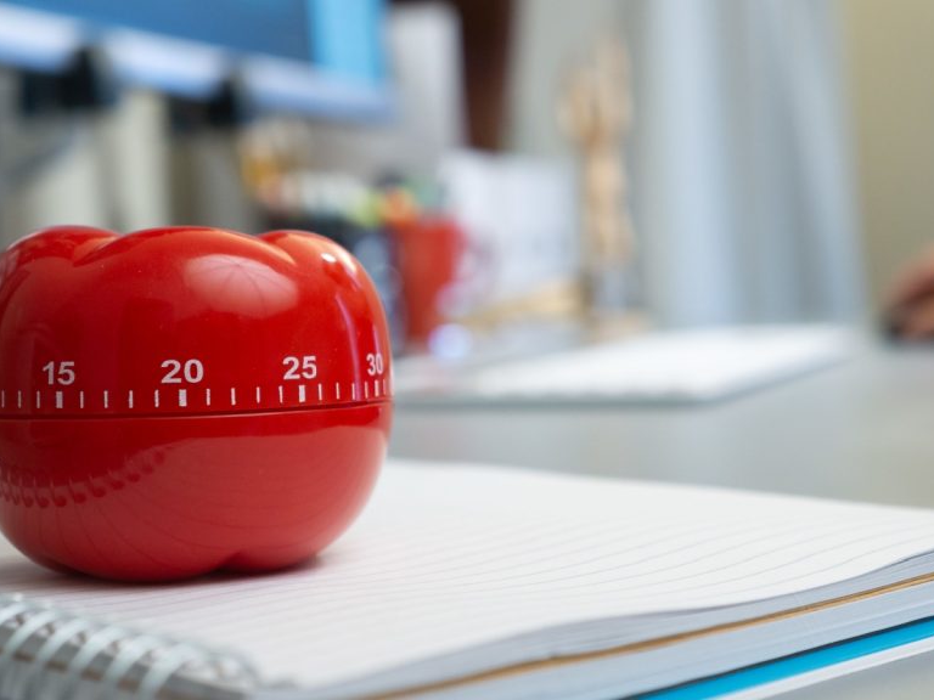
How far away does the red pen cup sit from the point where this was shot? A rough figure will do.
Somewhere near 56 in.

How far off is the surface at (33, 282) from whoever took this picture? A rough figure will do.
Its depth is about 26 in.

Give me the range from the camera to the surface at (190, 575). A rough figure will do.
Approximately 26 in.

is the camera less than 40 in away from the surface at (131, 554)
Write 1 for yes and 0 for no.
1

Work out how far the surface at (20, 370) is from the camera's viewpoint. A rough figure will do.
Looks like 26 in.

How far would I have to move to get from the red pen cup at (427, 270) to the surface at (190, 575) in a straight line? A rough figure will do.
Estimated: 30 in.

